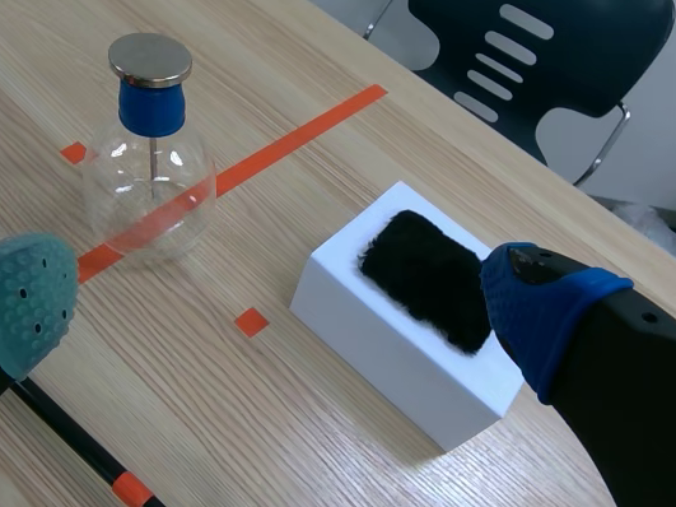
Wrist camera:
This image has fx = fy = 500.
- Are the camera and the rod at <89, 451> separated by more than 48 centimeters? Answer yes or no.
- No.
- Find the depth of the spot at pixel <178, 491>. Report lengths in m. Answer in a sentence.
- From the viewpoint of this photo, the spot at pixel <178, 491> is 0.302 meters away.
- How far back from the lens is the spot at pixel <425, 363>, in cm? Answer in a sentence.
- In this image, the depth of the spot at pixel <425, 363> is roughly 31.4 centimeters.
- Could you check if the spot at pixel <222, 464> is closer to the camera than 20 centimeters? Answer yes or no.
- No.
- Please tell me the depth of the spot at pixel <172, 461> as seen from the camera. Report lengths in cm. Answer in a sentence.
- The spot at pixel <172, 461> is at a depth of 31.0 centimeters.
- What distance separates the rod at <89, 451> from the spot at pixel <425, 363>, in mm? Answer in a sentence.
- The spot at pixel <425, 363> lies at a distance from the rod at <89, 451> of about 204 millimeters.
